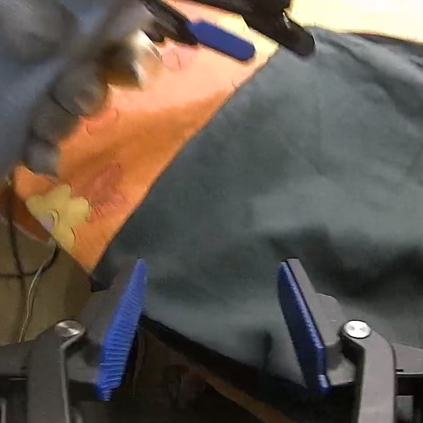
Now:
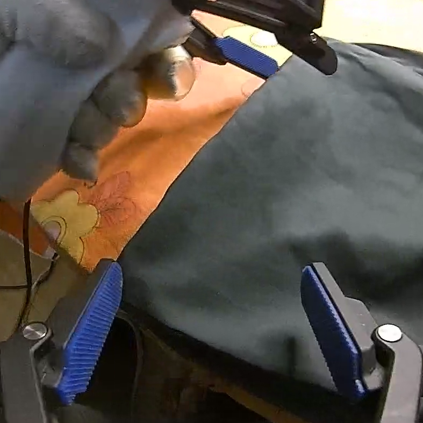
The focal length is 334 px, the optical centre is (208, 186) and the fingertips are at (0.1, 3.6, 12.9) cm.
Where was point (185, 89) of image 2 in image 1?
[151, 77]
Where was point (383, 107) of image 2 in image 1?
[374, 98]
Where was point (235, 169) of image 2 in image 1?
[219, 162]
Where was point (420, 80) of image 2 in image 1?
[413, 70]
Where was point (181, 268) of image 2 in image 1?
[163, 261]
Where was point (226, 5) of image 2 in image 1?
out of view
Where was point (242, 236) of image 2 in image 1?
[224, 230]
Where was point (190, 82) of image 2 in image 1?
[155, 70]
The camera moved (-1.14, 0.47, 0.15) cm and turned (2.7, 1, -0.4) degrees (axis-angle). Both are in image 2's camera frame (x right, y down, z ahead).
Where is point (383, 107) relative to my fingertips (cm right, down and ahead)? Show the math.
Match in image 1: (374, 98)
Lens distortion: too large to triangulate
Depth by eye ≈ 19.1 cm
Right of the camera ≈ 11.4 cm
Down from the camera ≈ -5.1 cm
From the fingertips = (right, down, depth) - fingertips = (11.4, -5.1, 19.1) - (0.1, 3.6, 12.9) = (11.3, -8.7, 6.2) cm
Would closing now pinch that exact spot? no
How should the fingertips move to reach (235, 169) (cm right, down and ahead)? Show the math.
Match in image 1: (219, 162)
Lens distortion: small
Without the rotation = (219, 162) rotated by (-2.7, -1, 0.4) degrees = (213, 178)
Parallax in x = 213 - 235 = -22 px
Pixels from centre = 213 - 208 = 5 px
Depth = (focal length × move right - pixels from centre × move ahead) / parallax = (334 × (-1.14) - 5 × 0.15) / (-22) = (-380.76 - 0.75) / (-22) = -381.51 / (-22) = 17.3 cm
Right of the camera = (x - centre x) × depth / focal length = (235 - 208) × 17.3 / 334 = 1.4 cm
Down from the camera = (y - centre y) × depth / focal length = (169 - 186) × 17.3 / 334 = -0.9 cm
From the fingertips = (right, down, depth) - fingertips = (1.4, -0.9, 17.3) - (0.1, 3.6, 12.9) = (1.3, -4.5, 4.4) cm
Would closing now pinch that exact spot? no
